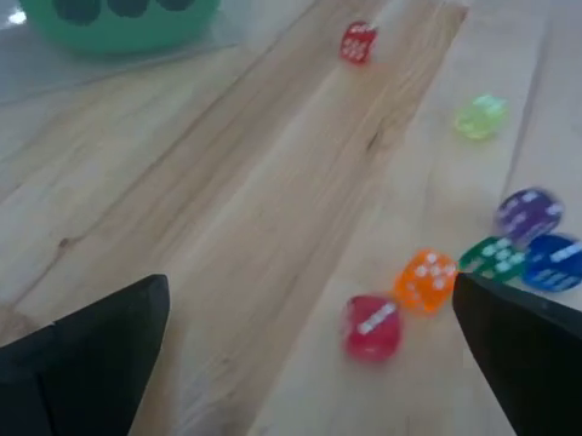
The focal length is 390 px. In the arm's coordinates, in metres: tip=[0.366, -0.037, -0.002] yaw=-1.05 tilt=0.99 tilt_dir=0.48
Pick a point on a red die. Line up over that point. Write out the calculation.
Red die: pixel (372, 327)
Where the gripper would land: (312, 307)
Error right in the picture ≈ 0.015 m
Error up in the picture ≈ -0.010 m
Picture right, in the arm's axes = (cos(yaw), sin(yaw)) = (cos(-1.05), sin(-1.05)) = (0.498, -0.867)
Picture up, in the arm's axes = (-sin(yaw), cos(yaw)) = (0.867, 0.498)
Move = error right · picture right + error up · picture up = 0.015 · (0.498, -0.867) + (-0.010) · (0.867, 0.498) = (-0.001, -0.018) m
New position = tip + move = (0.366, -0.037) + (-0.001, -0.018) = (0.365, -0.055) m
Length of the move = √((-0.001)² + (-0.018)²) = 0.018 m
Already lined up (within 0.02 m)? 0.018 < 0.02, so yes
